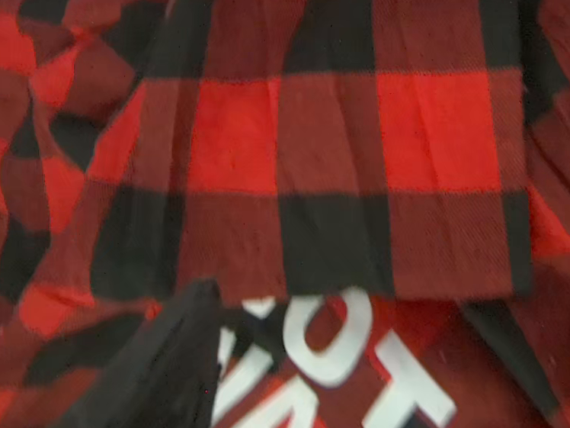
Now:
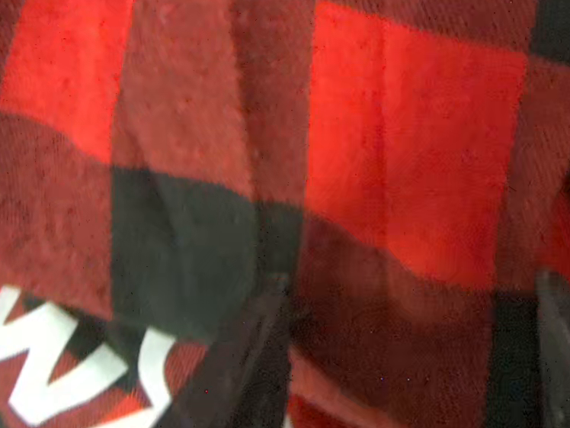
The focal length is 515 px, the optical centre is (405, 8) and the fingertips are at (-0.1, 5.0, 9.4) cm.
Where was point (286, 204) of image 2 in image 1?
[377, 186]
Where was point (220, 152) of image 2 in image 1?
[339, 167]
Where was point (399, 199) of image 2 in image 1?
[441, 162]
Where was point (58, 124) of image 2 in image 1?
[233, 186]
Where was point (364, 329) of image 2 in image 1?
[436, 236]
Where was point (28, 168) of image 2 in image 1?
[216, 219]
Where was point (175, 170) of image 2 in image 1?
[314, 187]
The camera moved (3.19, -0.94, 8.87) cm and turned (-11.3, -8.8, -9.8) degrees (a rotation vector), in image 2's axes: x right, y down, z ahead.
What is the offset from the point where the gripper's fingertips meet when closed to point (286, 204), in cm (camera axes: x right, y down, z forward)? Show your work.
In image 1: (377, 186)
Lens distortion: small
With the camera's turn undone = (377, 186) rotated by (11.3, 8.8, 9.8) degrees = (435, 78)
Disparity in x = 435 − 286 = 149 px
Pixels from centre = 435 − 405 = 30 px
Depth = (focal length × move right − pixels from centre × move ahead) / disparity = (515 × 3.19 − 30 × 8.87) / 149 = (1642.85 − 266.1) / 149 = 1376.75 / 149 = 9.2 cm
Right of the camera ≈ -2.1 cm
Down from the camera ≈ 3.3 cm
From the fingertips = (right, down, depth) − fingertips = (-2.1, 3.3, 9.2) − (-0.1, 5.0, 9.4) = (-2.0, -1.7, -0.2) cm
Between the fingers? maybe
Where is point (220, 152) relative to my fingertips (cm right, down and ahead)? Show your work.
In image 1: (339, 167)
Lens distortion: small
With the camera's turn undone = (339, 167) rotated by (11.3, 8.8, 9.8) degrees = (403, 54)
Disparity in x = 403 − 220 = 183 px
Pixels from centre = 403 − 405 = -2 px
Depth = (focal length × move right − pixels from centre × move ahead) / disparity = (515 × 3.19 − (-2) × 8.87) / 183 = (1642.85 − (-17.74)) / 183 = 1660.59 / 183 = 9.1 cm
Right of the camera = (x − centre x) × depth / focal length = (220 − 405) × 9.1 / 515 = -3.3 cm
Down from the camera = (y − centre y) × depth / focal length = (152 − 8) × 9.1 / 515 = 2.5 cm
From the fingertips = (right, down, depth) − fingertips = (-3.3, 2.5, 9.1) − (-0.1, 5.0, 9.4) = (-3.2, -2.5, -0.3) cm
Between the fingers? no
